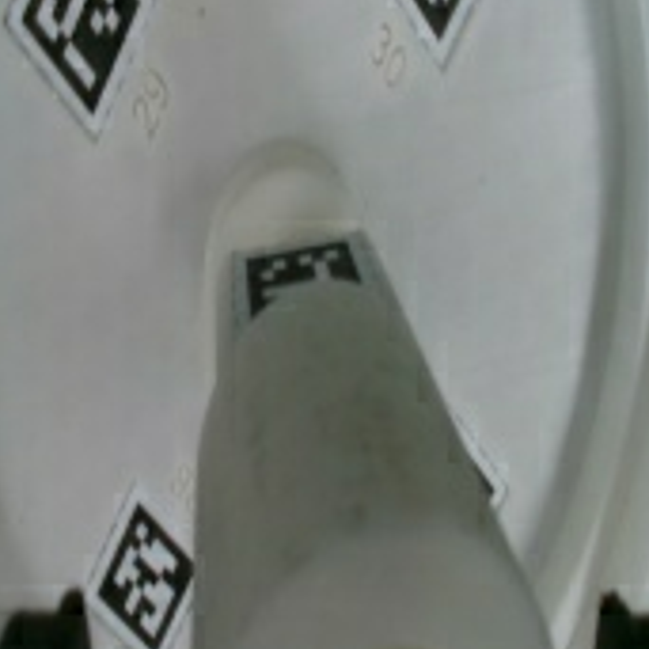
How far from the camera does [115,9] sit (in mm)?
141

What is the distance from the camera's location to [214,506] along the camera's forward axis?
0.076m

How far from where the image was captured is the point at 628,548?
164 millimetres

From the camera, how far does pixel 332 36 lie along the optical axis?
0.148 meters

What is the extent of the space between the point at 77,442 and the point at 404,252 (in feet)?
0.298

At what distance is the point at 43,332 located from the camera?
150mm

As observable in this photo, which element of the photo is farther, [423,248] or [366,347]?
[423,248]

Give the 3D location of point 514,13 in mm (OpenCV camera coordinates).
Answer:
(47, -44, 153)

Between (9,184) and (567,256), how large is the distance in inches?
5.71

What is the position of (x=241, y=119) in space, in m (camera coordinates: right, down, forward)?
(-0.021, -0.029, 0.148)

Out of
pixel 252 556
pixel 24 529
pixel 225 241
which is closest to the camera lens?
pixel 252 556

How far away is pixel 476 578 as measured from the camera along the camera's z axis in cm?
6.2

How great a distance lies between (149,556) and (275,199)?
7.3 centimetres

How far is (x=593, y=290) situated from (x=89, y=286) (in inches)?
5.32

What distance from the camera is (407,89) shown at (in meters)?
0.153

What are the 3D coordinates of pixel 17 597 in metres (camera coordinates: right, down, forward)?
(-0.082, 0.041, 0.157)

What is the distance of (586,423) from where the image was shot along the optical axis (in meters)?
0.174

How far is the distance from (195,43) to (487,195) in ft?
0.257

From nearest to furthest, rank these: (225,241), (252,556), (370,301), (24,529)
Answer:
(252,556) → (370,301) → (225,241) → (24,529)

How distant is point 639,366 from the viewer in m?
0.164

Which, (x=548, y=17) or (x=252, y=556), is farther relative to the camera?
(x=548, y=17)

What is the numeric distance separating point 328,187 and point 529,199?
61mm
